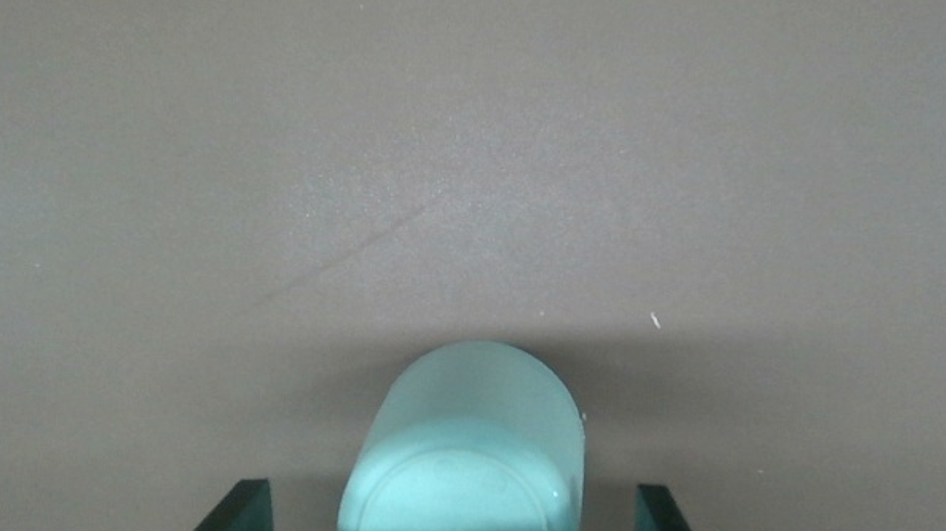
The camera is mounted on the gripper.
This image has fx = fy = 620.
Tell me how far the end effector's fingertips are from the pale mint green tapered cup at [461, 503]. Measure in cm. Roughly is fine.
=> 3 cm
